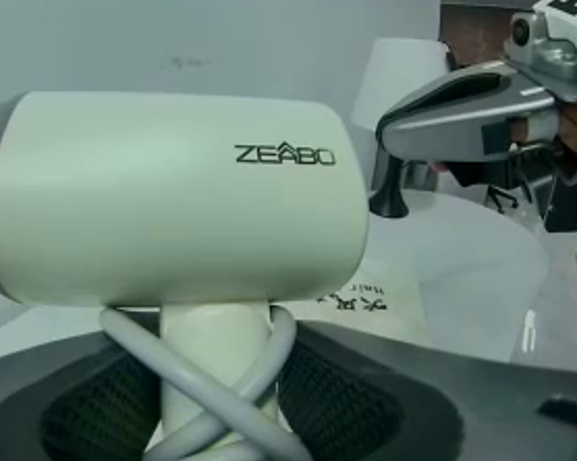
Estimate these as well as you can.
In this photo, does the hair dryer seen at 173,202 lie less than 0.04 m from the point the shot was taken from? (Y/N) N
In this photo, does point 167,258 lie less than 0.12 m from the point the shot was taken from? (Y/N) Y
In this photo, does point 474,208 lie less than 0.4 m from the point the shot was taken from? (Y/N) N
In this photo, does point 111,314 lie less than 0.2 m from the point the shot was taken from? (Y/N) Y
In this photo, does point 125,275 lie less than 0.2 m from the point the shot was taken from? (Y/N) Y
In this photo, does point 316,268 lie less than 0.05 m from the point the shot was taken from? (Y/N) N
